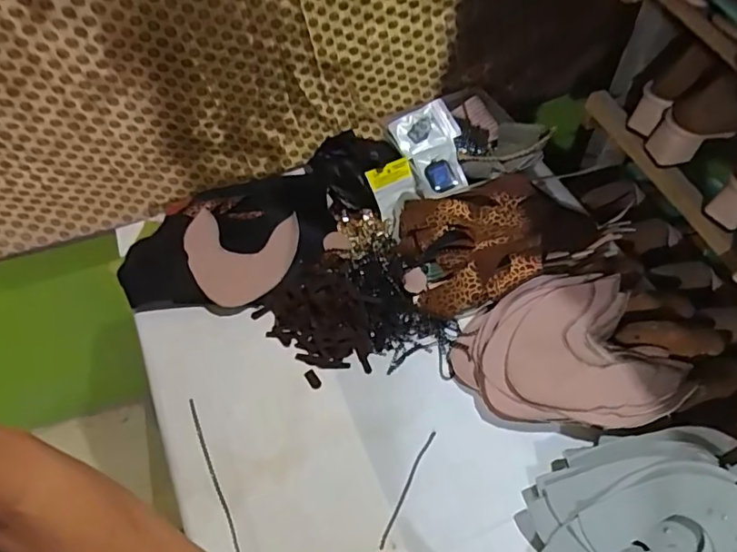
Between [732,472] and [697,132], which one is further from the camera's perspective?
[697,132]

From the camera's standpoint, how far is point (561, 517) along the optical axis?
0.57m

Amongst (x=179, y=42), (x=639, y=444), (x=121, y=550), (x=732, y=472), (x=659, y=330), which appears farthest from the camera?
(x=179, y=42)

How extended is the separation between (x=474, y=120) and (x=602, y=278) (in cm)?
36.1

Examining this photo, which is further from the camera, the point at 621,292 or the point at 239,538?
the point at 621,292

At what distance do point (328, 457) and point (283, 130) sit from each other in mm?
577

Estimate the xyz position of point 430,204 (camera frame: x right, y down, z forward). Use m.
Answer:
(0.089, -0.103, 0.773)

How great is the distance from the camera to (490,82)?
1.00 m

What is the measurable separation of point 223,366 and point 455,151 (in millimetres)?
482

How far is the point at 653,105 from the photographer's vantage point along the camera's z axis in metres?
0.74

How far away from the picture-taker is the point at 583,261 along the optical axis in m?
0.75

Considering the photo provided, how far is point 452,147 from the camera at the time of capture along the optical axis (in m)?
0.86

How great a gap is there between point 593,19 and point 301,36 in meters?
0.53

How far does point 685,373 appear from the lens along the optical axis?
0.65m

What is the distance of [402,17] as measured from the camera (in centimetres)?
84.5

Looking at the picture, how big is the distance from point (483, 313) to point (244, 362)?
13.06 inches

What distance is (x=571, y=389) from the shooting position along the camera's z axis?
0.63 meters

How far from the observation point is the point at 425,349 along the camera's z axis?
2.369 ft

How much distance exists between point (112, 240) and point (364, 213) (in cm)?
53.0

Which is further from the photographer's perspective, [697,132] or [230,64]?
[230,64]

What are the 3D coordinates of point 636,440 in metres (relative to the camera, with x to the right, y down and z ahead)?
(0.306, 0.189, 0.611)

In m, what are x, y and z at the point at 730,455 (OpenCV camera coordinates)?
(0.376, 0.187, 0.557)

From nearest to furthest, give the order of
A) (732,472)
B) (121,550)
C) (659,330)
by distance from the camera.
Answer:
(121,550)
(732,472)
(659,330)
